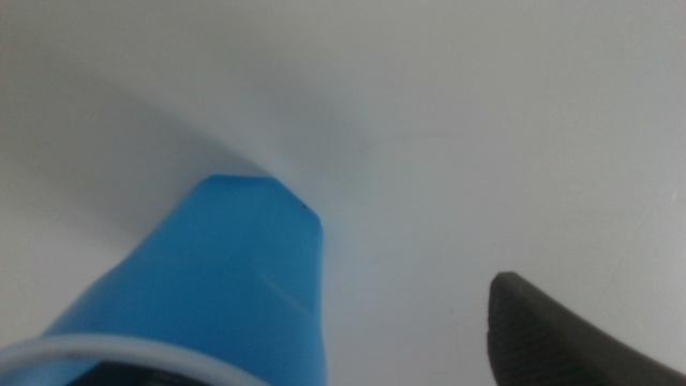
To point right at the cup near x=214, y=290, I need to shift 1.3 inches left and 0.5 inches up.
